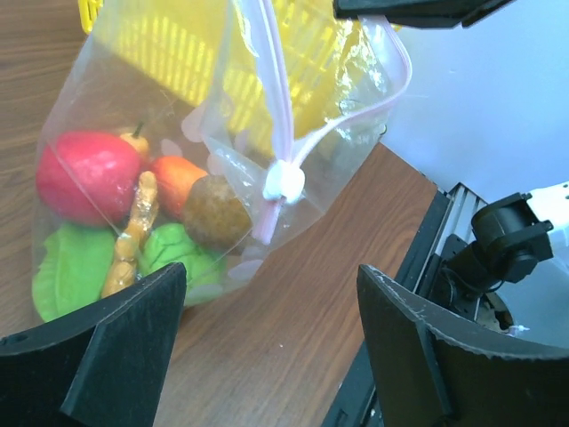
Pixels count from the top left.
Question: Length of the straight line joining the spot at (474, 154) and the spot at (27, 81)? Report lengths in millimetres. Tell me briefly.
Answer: From the spot at (474, 154) to the spot at (27, 81) it is 748 mm.

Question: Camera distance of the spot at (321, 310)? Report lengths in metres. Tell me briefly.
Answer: The depth of the spot at (321, 310) is 0.39 m.

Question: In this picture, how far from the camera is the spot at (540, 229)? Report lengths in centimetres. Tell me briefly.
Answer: Relative to the camera, the spot at (540, 229) sits at a depth of 39 cm.

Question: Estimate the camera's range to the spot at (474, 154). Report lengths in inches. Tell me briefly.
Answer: In camera coordinates, the spot at (474, 154) has a depth of 27 in.

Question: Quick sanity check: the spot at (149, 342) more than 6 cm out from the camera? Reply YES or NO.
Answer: YES

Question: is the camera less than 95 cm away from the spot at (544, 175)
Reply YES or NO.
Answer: YES

